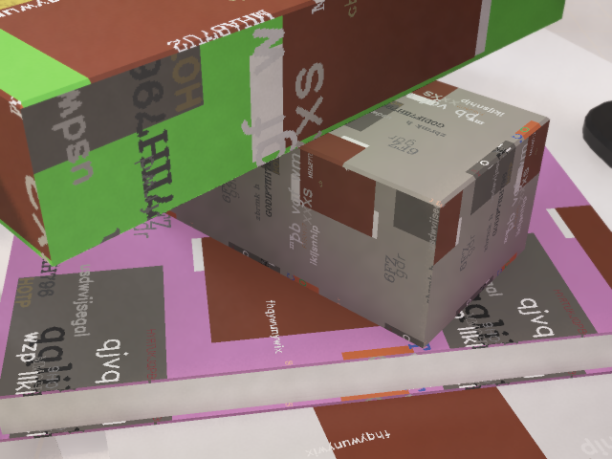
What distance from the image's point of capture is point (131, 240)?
0.258 metres

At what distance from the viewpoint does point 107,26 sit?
0.181 metres

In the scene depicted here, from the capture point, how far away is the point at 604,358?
234mm

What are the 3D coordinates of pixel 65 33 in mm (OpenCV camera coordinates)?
(-50, -41, 177)

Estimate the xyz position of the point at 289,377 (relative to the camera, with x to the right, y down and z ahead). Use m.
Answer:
(-0.004, 0.038, 0.219)

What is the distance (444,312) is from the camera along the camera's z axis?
221 millimetres

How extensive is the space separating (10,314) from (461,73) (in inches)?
10.37

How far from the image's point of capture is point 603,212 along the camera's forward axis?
320mm

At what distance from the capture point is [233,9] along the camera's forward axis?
0.622 ft

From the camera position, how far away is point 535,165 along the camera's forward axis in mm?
234

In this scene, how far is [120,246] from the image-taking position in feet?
0.837

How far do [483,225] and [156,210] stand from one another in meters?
0.085

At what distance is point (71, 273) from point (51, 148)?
0.297ft

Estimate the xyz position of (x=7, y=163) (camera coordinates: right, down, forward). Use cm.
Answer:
(-5.8, -1.3, 16.7)

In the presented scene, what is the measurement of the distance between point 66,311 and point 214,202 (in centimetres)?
5.2

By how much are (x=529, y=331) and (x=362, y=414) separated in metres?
0.049

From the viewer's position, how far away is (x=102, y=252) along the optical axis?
25.2 cm
